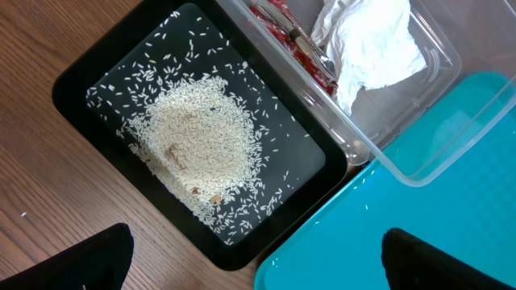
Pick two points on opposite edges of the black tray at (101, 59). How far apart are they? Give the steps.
Actual span ~ 28.2 cm
Opposite edges: (113, 29), (290, 227)
Span in the image = sqrt((290 - 113)**2 + (227 - 29)**2) = 266 px
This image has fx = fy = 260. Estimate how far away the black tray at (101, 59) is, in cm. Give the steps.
Distance from the camera = focal length * actual span / span in the image = 260 * 28.2 / 266 = 27.6 cm
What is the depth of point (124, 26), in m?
0.256
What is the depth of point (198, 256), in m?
0.325
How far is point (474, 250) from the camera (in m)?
0.353
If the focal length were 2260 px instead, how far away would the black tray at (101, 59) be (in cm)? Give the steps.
Distance from the camera = focal length * actual span / span in the image = 2260 * 28.2 / 266 = 239.6 cm
